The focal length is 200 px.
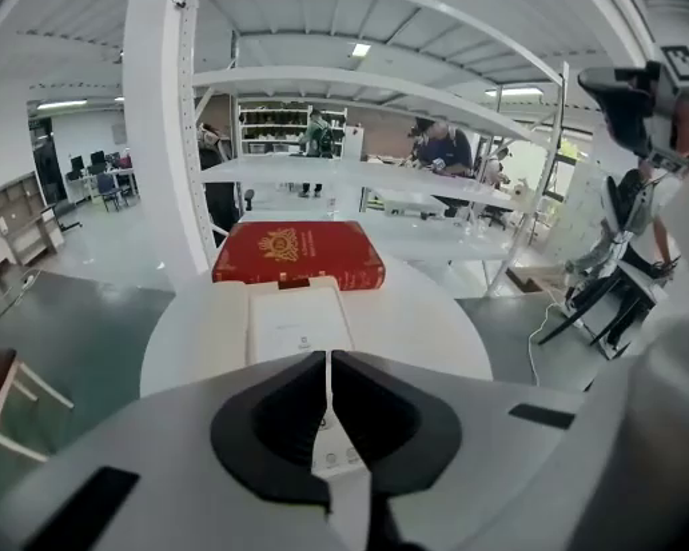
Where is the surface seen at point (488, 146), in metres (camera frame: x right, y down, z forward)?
(1.180, -1.004, 1.254)

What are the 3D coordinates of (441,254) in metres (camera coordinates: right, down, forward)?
(0.590, -0.122, 1.169)

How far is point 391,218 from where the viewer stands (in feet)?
4.986

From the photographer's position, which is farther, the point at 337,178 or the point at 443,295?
the point at 337,178

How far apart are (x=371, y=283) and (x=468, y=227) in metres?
1.685

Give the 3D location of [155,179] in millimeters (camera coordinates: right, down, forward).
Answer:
(-793, -392, 581)

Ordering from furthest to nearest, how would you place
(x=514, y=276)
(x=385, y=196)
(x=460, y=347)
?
1. (x=514, y=276)
2. (x=385, y=196)
3. (x=460, y=347)

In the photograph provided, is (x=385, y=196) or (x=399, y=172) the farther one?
(x=385, y=196)

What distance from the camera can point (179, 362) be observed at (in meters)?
0.195

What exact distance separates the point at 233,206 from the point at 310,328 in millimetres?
1557

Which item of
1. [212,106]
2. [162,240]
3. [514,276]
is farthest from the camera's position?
[212,106]

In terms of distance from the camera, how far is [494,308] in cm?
165.2

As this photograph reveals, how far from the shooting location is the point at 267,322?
203 millimetres

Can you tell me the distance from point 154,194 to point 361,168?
1058mm

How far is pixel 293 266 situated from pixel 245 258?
83 mm

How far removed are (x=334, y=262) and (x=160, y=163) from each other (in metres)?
0.865

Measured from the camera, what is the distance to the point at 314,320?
0.217 metres

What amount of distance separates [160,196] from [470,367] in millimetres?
1142

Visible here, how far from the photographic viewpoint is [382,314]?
12.16 inches

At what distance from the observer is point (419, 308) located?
328 millimetres

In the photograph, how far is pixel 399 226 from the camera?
141.2 centimetres

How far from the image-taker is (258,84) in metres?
0.662
